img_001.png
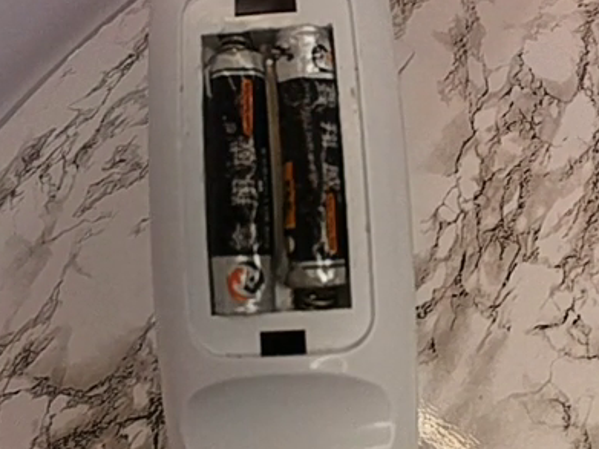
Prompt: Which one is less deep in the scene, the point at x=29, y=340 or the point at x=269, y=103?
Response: Should be the point at x=269, y=103.

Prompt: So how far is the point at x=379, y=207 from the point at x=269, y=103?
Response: Straight line: 2.4 cm.

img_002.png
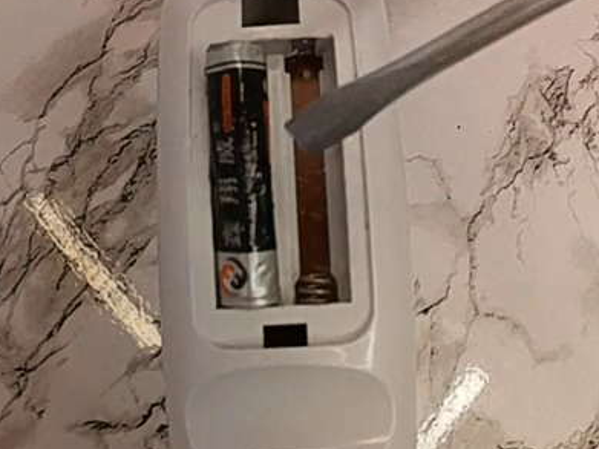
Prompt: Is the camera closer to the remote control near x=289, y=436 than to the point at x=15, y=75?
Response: yes

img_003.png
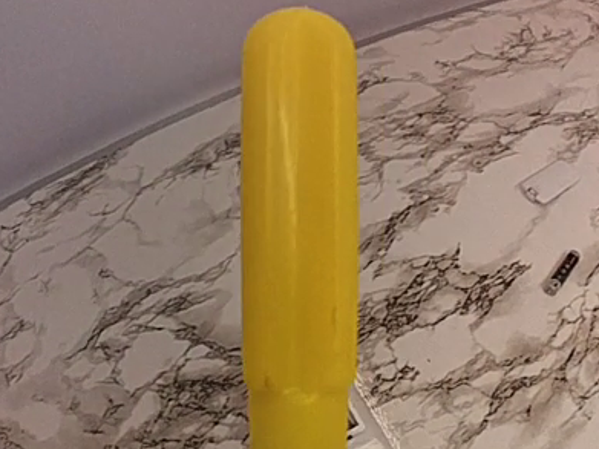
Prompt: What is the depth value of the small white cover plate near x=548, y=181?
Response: Approximately 40.8 cm.

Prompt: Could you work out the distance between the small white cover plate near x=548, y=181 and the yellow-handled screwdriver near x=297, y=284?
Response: ~40.4 cm

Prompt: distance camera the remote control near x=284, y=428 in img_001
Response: Estimated at 7.4 cm.

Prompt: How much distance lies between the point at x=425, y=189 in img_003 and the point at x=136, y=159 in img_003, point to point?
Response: It's about 28.0 cm.

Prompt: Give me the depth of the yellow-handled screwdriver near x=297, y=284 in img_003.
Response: 6.8 cm or so.

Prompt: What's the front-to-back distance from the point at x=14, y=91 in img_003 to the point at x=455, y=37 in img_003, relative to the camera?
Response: Something like 10.9 cm.

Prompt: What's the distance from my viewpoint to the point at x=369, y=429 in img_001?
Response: Estimated at 7.4 cm.

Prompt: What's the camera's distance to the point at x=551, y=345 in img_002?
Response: The point at x=551, y=345 in img_002 sits about 19.9 cm away.

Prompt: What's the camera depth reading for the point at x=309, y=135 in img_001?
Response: Roughly 7.8 cm.

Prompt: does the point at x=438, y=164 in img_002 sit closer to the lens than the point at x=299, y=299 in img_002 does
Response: no

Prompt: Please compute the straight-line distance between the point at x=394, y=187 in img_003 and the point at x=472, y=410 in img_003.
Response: Straight line: 19.7 cm.

